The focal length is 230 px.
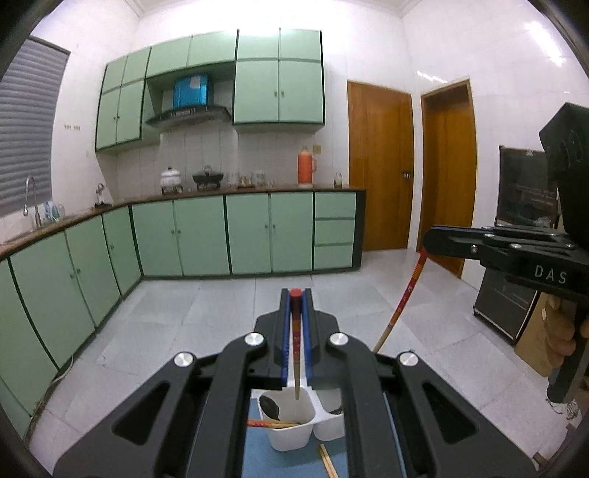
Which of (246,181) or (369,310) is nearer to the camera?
(369,310)

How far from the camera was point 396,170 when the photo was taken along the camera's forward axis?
2.459 meters

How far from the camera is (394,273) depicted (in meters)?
2.070

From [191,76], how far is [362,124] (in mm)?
1903

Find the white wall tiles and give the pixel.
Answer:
(434, 59)

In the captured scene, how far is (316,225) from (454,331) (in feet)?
4.562

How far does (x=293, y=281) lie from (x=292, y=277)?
0.077 m

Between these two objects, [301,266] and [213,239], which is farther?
[301,266]

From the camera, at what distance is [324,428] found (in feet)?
0.804

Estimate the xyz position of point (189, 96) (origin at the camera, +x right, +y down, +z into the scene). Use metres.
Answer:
(-1.011, -1.383, 1.664)

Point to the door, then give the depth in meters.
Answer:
[447,177], 2.087 meters

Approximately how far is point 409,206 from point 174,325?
9.239ft

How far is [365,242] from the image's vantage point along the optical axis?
2.671 meters

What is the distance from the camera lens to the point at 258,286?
1862mm

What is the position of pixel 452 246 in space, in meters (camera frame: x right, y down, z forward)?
(0.093, 0.003, 0.111)

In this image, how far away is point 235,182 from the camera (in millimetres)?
1882

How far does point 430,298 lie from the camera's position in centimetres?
157.3

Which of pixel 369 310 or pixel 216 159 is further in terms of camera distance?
pixel 216 159

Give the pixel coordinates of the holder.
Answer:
[291, 439]

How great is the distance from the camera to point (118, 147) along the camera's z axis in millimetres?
1669
